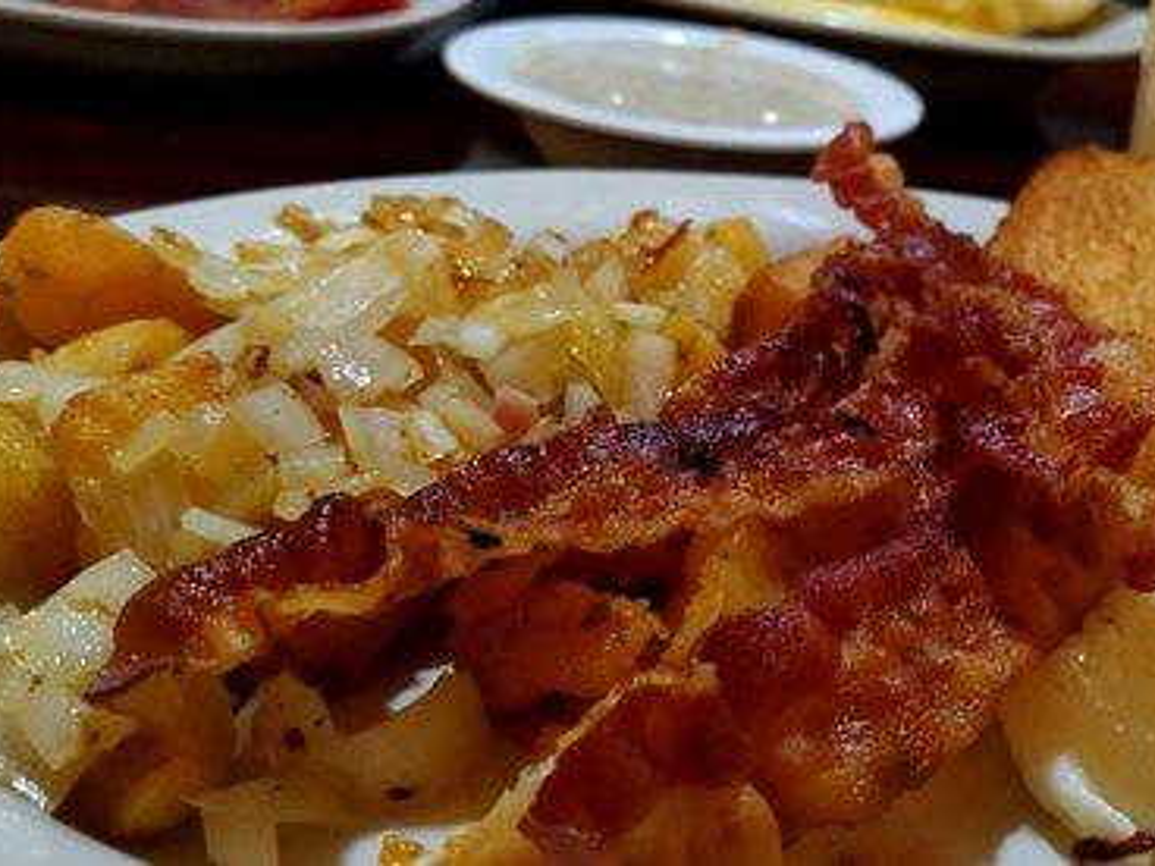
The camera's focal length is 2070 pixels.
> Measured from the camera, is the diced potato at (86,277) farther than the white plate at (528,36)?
no
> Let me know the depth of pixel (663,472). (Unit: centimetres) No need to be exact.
30 cm
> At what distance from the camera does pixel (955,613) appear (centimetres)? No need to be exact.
29 cm
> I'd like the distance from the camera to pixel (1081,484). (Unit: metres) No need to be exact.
0.30 m
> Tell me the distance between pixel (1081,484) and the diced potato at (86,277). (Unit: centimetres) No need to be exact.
17 cm
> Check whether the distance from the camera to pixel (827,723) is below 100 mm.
no
